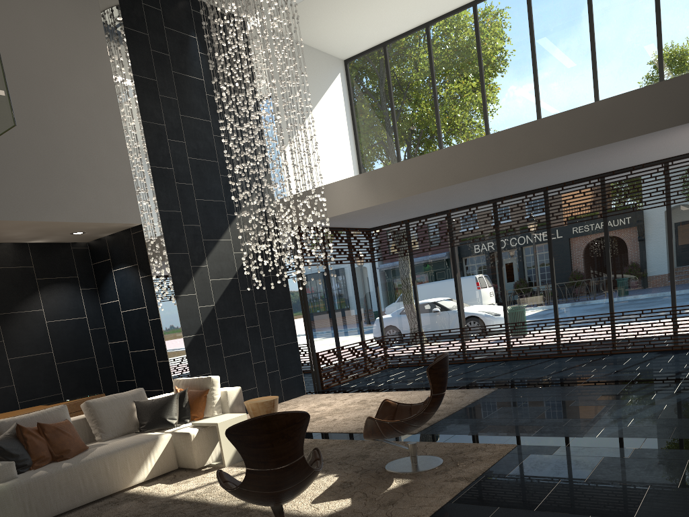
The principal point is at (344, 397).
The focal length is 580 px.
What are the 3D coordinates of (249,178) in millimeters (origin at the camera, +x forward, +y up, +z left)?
(8268, 3132, 1357)

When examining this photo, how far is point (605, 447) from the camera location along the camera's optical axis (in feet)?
15.3

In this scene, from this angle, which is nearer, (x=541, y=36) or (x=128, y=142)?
(x=128, y=142)

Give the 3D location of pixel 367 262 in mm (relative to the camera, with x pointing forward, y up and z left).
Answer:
(11311, 2645, -453)

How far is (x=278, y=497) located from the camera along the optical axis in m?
3.34

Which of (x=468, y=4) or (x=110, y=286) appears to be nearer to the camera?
(x=110, y=286)

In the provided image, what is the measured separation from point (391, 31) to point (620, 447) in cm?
885

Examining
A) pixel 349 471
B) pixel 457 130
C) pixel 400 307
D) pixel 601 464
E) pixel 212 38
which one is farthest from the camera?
pixel 400 307

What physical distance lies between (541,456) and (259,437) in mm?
2613

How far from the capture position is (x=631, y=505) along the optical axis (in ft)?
11.4

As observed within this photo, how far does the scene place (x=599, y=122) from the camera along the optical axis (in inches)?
267

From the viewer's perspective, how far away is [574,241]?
937 cm

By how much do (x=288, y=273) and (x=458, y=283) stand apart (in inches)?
126

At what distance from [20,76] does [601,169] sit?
25.0ft

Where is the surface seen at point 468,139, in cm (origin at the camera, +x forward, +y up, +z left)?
(999, 446, -214)

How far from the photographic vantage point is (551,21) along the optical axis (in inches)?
350

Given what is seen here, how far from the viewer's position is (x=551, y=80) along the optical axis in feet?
29.7

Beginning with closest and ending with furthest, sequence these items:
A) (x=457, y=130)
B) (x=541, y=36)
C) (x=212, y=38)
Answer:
(x=212, y=38), (x=541, y=36), (x=457, y=130)

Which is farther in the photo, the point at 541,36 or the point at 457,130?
the point at 457,130

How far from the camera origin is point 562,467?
435cm

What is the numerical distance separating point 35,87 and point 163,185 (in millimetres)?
1750

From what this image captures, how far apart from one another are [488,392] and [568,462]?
10.7 feet

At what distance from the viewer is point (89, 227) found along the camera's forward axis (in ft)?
23.3
